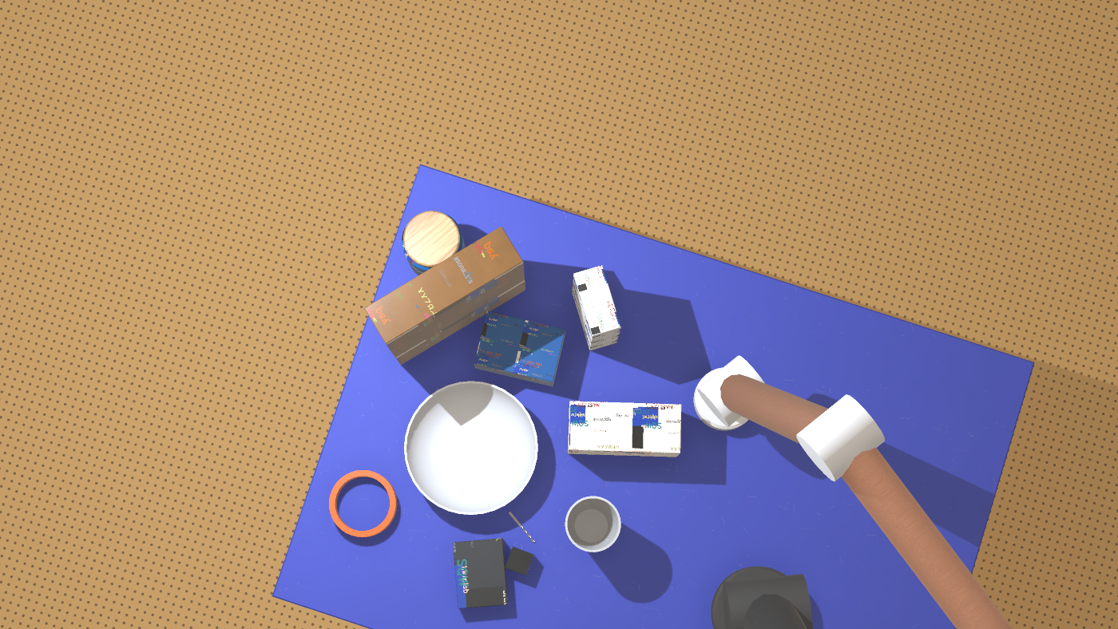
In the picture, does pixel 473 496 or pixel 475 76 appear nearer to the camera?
pixel 473 496

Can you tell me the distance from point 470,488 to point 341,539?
0.19 metres

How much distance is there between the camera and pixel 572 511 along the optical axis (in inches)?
104.42

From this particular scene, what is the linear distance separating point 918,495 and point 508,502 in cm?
57.7

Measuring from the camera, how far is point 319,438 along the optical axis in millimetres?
3358

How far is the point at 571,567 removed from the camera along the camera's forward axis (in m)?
2.73

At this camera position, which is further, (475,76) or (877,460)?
(475,76)

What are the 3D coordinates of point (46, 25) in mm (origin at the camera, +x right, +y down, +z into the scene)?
(-903, -509, 3449)

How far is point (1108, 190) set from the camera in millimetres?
3422

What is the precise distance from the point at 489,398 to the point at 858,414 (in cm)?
73.9

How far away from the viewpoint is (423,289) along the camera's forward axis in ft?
8.25

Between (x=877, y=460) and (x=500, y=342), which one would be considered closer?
(x=877, y=460)

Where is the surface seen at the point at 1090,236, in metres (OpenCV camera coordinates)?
(0.926, -0.136, 3.411)

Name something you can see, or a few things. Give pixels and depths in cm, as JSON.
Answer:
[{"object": "block", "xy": [519, 560], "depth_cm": 269.9}]

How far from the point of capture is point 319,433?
335.9 centimetres

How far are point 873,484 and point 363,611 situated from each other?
875 mm

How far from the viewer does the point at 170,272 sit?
339.4cm

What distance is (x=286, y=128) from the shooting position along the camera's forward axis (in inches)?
134.96
